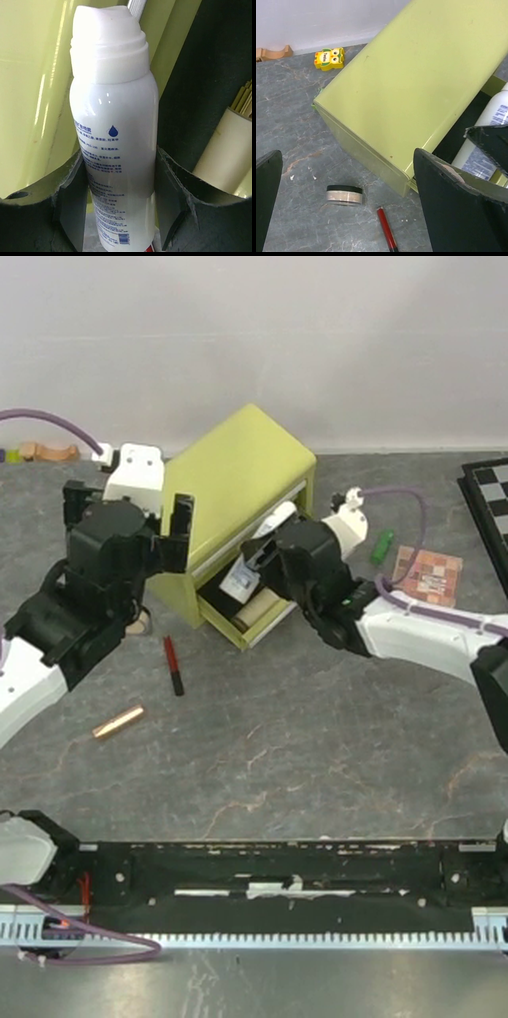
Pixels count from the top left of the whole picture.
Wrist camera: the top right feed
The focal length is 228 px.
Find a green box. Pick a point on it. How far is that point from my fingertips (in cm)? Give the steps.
Where the fingertips would meet: pixel (346, 155), depth ~ 14.9 cm
Green box: pixel (417, 79), depth ~ 27.3 cm
Forward = object depth - fingertip depth = 27.3 - 14.9 = 12.4 cm
Right of the fingertips ~ 8.4 cm
Down from the fingertips ~ -7.6 cm
Distance = sqrt(forward**2 + right**2 + down**2) = sqrt(12.4**2 + 8.4**2 + (-7.6)**2) = 16.8 cm
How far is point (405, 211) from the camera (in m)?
0.388
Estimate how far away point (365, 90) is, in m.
0.272
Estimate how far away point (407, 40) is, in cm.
29.1
